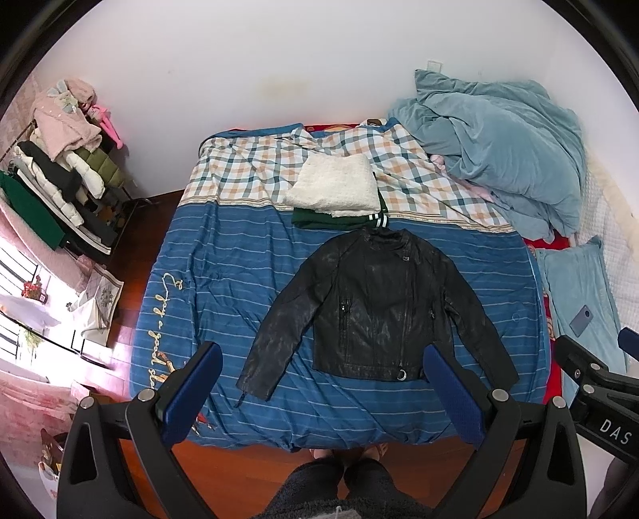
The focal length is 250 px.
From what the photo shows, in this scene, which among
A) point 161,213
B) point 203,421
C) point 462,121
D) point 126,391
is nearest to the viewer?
point 203,421

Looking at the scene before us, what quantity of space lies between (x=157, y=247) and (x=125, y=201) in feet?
2.449

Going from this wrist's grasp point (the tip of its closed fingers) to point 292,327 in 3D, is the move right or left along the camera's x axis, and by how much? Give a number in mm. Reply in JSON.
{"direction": "left", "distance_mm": 77}

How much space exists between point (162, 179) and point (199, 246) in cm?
115.9

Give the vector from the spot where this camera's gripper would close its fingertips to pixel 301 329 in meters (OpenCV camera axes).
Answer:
(-0.052, 0.124, 0.518)

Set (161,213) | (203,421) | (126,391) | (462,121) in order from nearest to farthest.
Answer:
(203,421), (462,121), (126,391), (161,213)

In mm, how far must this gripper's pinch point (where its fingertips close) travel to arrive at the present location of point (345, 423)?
529

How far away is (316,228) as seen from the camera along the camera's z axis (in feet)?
2.744

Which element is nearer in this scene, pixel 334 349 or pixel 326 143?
pixel 334 349

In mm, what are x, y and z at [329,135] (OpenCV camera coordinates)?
(46, -691, 1110)

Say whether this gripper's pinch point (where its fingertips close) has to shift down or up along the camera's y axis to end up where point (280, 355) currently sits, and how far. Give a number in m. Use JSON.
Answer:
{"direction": "down", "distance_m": 0.191}

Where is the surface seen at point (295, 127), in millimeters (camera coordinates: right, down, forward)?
(-132, -747, 1116)

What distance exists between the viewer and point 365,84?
3.155 ft

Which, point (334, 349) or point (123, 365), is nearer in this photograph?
point (334, 349)

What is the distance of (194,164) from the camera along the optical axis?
55.12 inches

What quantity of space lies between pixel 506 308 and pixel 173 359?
1.085 meters

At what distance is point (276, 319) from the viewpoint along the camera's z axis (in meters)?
0.672

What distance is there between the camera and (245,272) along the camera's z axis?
0.768 meters

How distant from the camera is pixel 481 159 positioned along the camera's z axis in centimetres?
67.8

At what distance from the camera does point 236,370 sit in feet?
2.011

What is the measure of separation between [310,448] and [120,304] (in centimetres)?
149.4

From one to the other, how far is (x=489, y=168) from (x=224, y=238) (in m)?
1.007

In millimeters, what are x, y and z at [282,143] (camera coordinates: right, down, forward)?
(-192, -638, 1094)

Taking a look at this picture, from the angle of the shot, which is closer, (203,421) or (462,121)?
(203,421)

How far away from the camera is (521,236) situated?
0.769 metres

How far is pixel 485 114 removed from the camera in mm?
614

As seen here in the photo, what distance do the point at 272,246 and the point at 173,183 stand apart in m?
1.318
